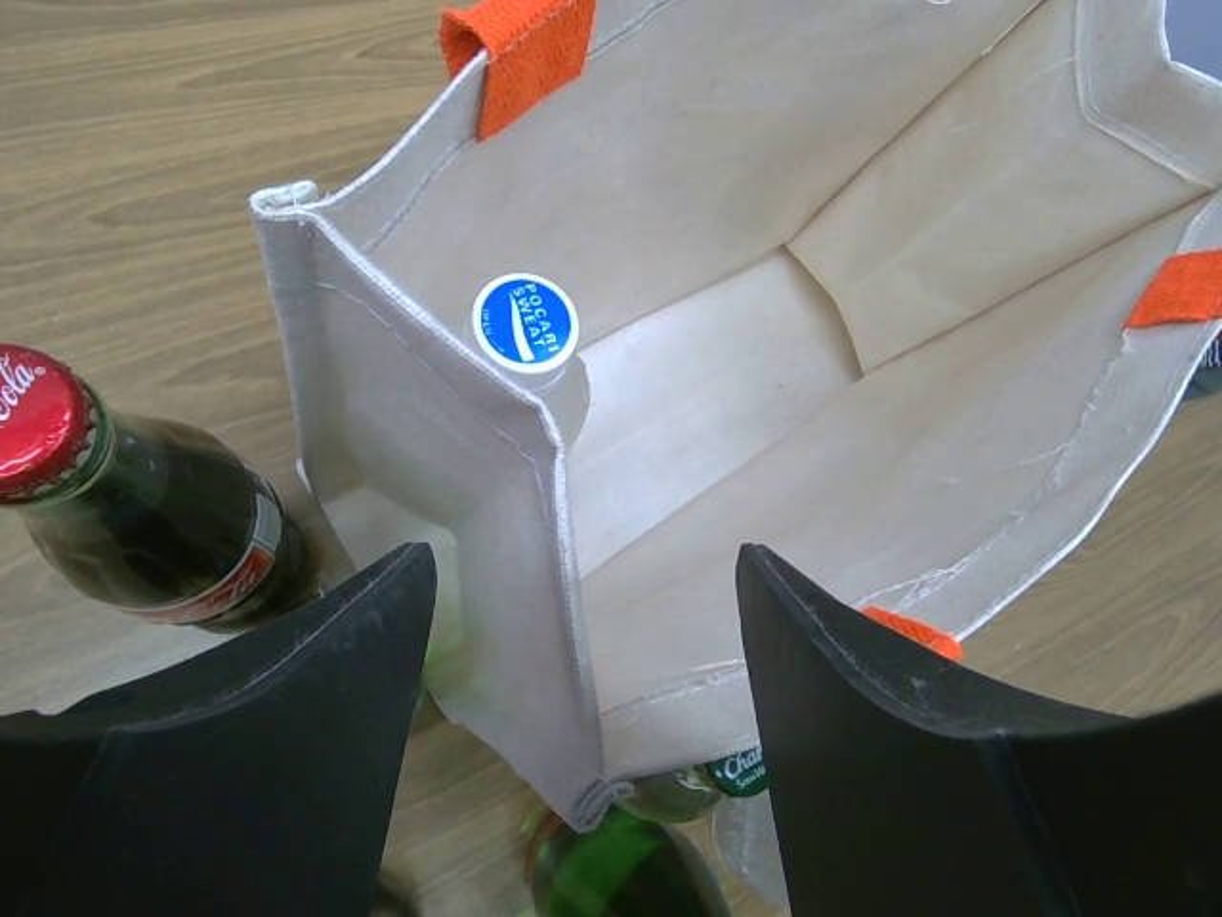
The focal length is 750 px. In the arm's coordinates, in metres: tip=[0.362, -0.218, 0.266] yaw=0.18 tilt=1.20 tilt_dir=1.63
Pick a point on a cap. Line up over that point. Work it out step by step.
Cap: pixel (44, 402)
Going straight down, the gripper lands at: (576, 566)
Gap right in the picture ≈ -0.098 m
Gap up in the picture ≈ 0.024 m
Picture right, in the arm's axes = (cos(yaw), sin(yaw)) = (cos(0.18), sin(0.18)) = (0.984, 0.179)
Picture up, in the arm's axes = (-sin(yaw), cos(yaw)) = (-0.179, 0.984)
Move = gap right × picture right + gap up × picture up = -0.098 × (0.984, 0.179) + 0.024 × (-0.179, 0.984) = (-0.101, 0.006) m
New position = tip + move = (0.362, -0.218) + (-0.101, 0.006) = (0.261, -0.212) m
Distance to move = √((-0.101)² + 0.006²) = 0.101 m
Lined up before the move (within 0.02 m)? 0.101 ≥ 0.02, so no
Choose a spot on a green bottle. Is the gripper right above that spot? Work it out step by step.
Green bottle: pixel (634, 868)
Going straight down, the gripper lands at: (576, 566)
Gap right in the picture ≈ 0.057 m
Gap up in the picture ≈ -0.085 m
Picture right, in the arm's axes = (cos(yaw), sin(yaw)) = (cos(0.18), sin(0.18)) = (0.984, 0.179)
Picture up, in the arm's axes = (-sin(yaw), cos(yaw)) = (-0.179, 0.984)
Move = gap right × picture right + gap up × picture up = 0.057 × (0.984, 0.179) + (-0.085) × (-0.179, 0.984) = (0.071, -0.073) m
New position = tip + move = (0.362, -0.218) + (0.071, -0.073) = (0.433, -0.291) m
Distance to move = √(0.071² + (-0.073)²) = 0.102 m
Lined up (within 0.02 m)? 0.102 ≥ 0.02, so no
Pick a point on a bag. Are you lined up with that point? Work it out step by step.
Bag: pixel (860, 239)
Going straight down, the gripper lands at: (576, 566)
Gap right in the picture ≈ 0.196 m
Gap up in the picture ≈ 0.216 m
Picture right, in the arm's axes = (cos(yaw), sin(yaw)) = (cos(0.18), sin(0.18)) = (0.984, 0.179)
Picture up, in the arm's axes = (-sin(yaw), cos(yaw)) = (-0.179, 0.984)
Move = gap right × picture right + gap up × picture up = 0.196 × (0.984, 0.179) + 0.216 × (-0.179, 0.984) = (0.154, 0.248) m
New position = tip + move = (0.362, -0.218) + (0.154, 0.248) = (0.516, 0.030) m
Distance to move = √(0.154² + 0.248²) = 0.292 m
Lined up (within 0.02 m)? 0.292 ≥ 0.02, so no
